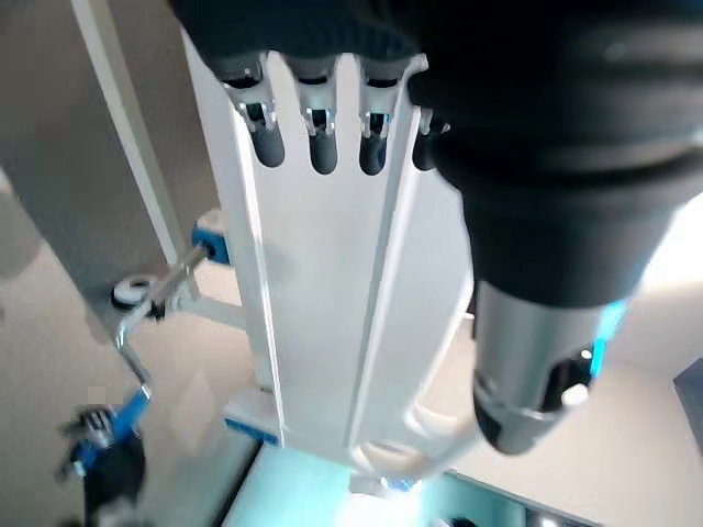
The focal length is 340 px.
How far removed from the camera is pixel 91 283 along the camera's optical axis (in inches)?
24.50

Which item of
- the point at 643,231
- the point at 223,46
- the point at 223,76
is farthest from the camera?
the point at 223,76

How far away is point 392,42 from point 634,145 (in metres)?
0.051

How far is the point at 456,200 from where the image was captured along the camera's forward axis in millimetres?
221

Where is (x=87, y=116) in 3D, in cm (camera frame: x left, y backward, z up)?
(42.6, -53.6, 26.0)

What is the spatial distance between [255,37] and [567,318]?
86 mm

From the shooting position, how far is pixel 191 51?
0.768 ft

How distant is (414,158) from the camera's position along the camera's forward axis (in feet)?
0.588

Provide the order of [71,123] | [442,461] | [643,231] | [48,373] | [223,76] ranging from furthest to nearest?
[48,373] > [71,123] > [442,461] > [223,76] > [643,231]

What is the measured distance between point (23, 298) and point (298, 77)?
25.55 inches

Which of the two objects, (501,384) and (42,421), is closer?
(501,384)

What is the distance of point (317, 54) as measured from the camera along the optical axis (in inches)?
3.03

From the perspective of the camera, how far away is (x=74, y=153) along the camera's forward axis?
53.4 cm

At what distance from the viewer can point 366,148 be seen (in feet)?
0.562

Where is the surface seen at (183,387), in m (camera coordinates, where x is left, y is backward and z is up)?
(0.476, -0.934, -0.285)

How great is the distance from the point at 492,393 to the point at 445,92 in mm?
67

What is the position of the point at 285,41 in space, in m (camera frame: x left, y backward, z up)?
(0.016, -0.074, 0.052)

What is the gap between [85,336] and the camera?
0.643 m

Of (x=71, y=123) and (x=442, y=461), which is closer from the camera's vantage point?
(x=442, y=461)

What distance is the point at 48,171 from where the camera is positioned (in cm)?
50.9

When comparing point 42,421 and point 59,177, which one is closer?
point 59,177

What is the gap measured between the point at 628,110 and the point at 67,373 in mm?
843
